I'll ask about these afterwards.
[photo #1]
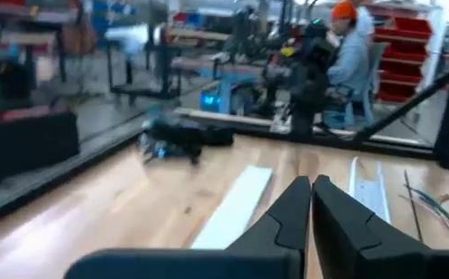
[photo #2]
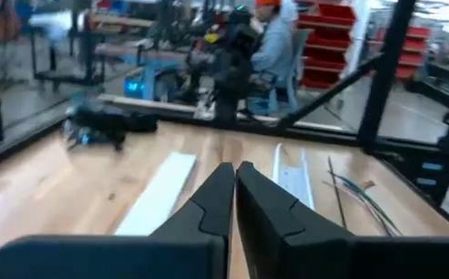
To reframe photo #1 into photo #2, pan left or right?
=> right
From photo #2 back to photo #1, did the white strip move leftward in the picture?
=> no
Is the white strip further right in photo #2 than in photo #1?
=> no
